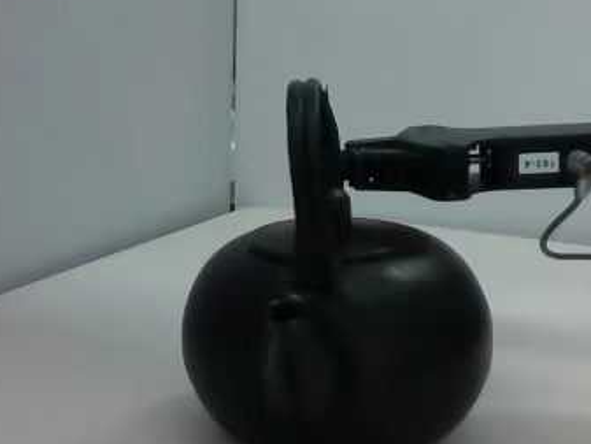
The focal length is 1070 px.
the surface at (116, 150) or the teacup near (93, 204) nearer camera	teacup not visible
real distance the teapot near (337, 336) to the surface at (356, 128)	54 cm
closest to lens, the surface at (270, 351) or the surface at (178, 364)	the surface at (270, 351)
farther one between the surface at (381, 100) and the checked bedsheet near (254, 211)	no checked bedsheet visible
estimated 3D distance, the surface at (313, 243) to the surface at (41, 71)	36 cm
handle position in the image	(309, 143)
